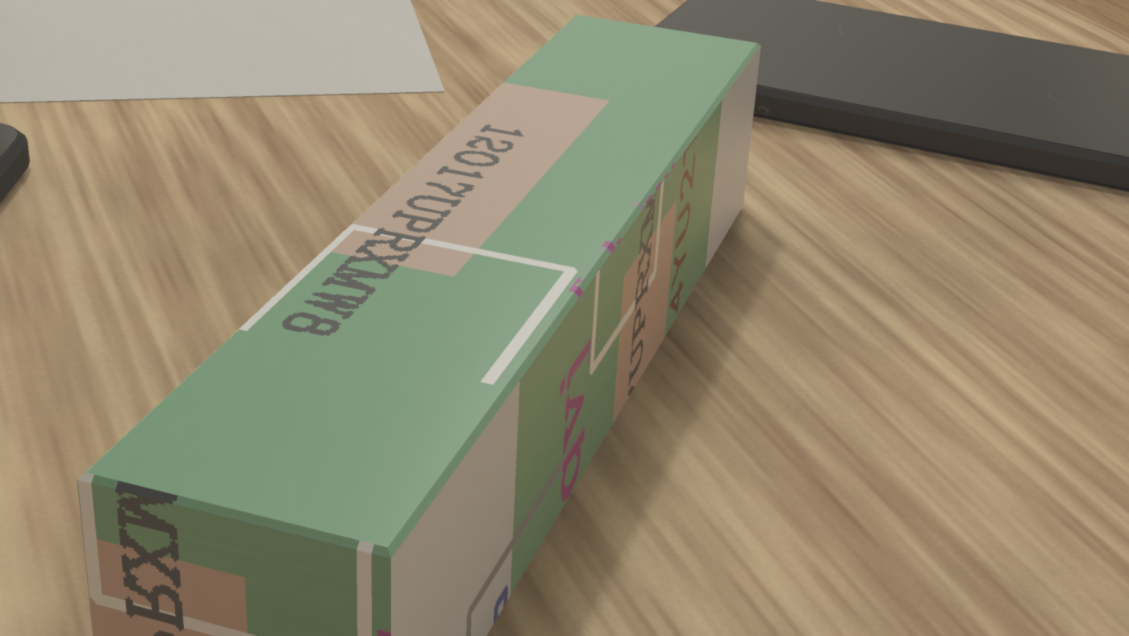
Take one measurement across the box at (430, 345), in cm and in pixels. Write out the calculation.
True size: about 5.4 cm
Endpoints: (333, 240), (569, 494)
Apparent size = sqrt((569 - 333)^2 + (494 - 240)^2) = 347 px
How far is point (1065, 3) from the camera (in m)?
2.598
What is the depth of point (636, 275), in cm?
28.8
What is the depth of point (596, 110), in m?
0.318
